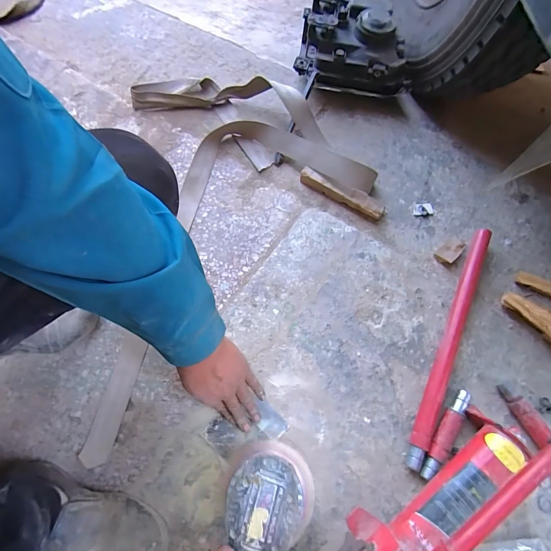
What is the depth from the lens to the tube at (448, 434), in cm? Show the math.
Edges: (465, 390), (427, 481)
Actual size parallel to the image plane ≈ 15.9 cm
Apparent size = sqrt((465 - 427)^2 + (481 - 390)^2) = 99 px
Focal length ≈ 310 px
Distance from the camera = focal length * actual size / apparent size = 310 * 15.9 / 99 = 49.8 cm
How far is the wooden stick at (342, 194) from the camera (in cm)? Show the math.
Edges: (301, 172), (383, 214)
Actual size parallel to the image plane ≈ 19.8 cm
Apparent size = sqrt((383 - 301)^2 + (214 - 172)^2) = 92 px
Distance from the camera = focal length * actual size / apparent size = 310 * 19.8 / 92 = 66.7 cm
